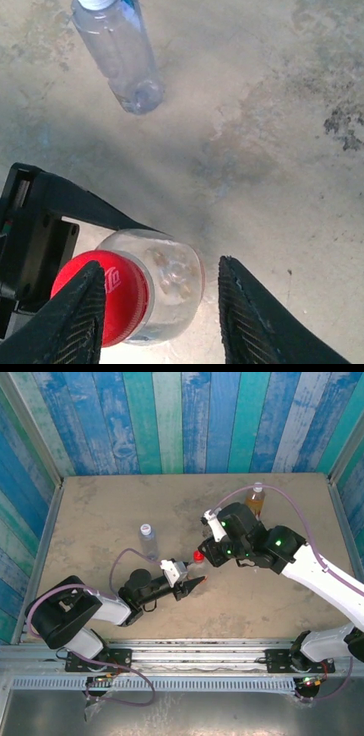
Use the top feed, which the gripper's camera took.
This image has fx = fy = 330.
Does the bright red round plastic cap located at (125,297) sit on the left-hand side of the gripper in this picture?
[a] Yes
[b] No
a
